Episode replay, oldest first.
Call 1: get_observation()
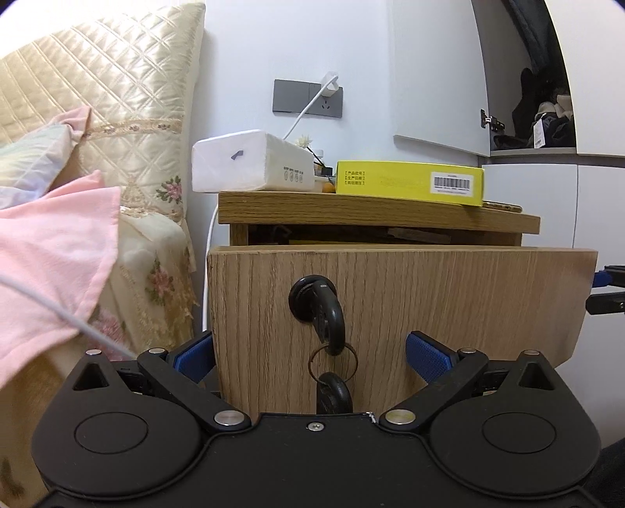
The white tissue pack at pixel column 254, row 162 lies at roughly 9.6 in from the camera.
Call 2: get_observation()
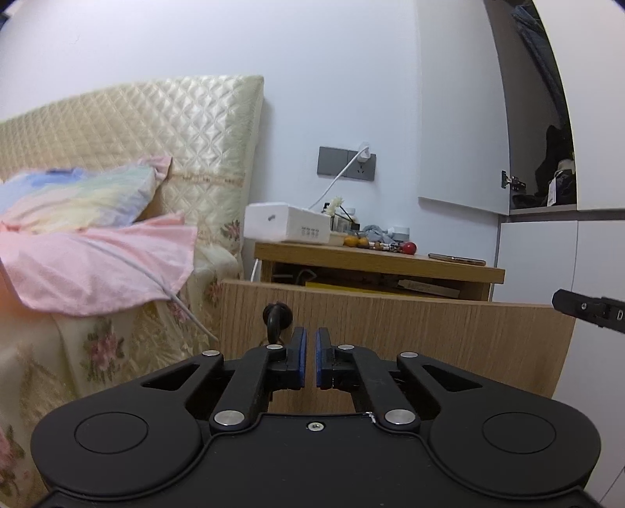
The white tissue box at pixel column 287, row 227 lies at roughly 16.5 in from the camera.
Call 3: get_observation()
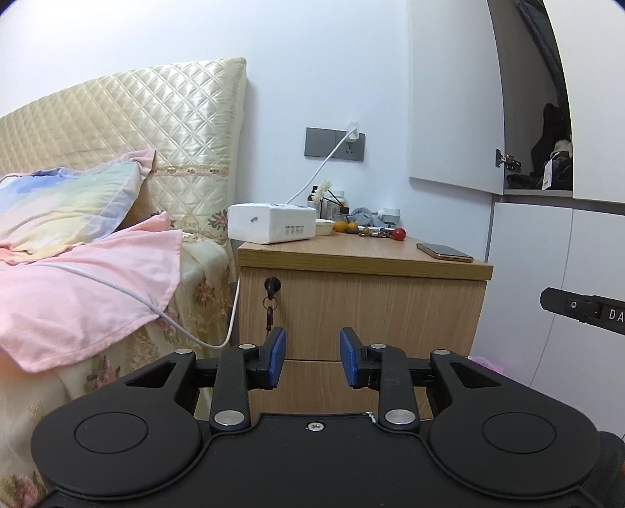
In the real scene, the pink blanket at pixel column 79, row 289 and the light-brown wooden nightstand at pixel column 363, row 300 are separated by 14.2 in, point to point.
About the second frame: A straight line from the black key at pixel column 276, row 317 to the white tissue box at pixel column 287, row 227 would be 8.9 in long.
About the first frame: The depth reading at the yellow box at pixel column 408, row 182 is 11.1 in.
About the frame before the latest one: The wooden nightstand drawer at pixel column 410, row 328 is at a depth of 9.0 in.
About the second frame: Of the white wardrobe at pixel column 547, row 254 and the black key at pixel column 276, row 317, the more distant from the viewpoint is the white wardrobe.
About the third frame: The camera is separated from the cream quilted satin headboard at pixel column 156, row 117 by 23.7 in.
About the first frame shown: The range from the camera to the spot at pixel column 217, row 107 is 22.4 in.
